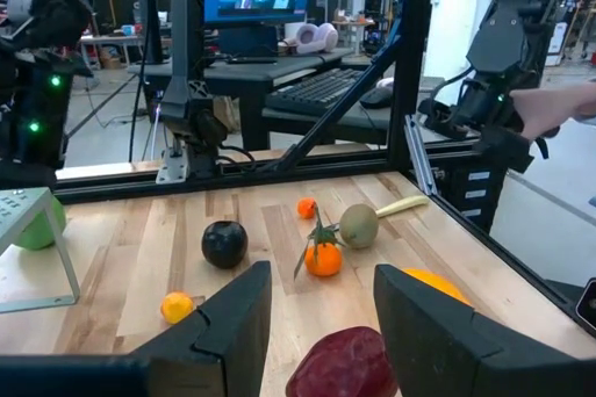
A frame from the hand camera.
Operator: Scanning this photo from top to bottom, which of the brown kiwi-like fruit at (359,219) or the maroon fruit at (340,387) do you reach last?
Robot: The maroon fruit
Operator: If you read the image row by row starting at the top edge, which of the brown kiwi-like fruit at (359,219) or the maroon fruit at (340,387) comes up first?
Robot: The brown kiwi-like fruit
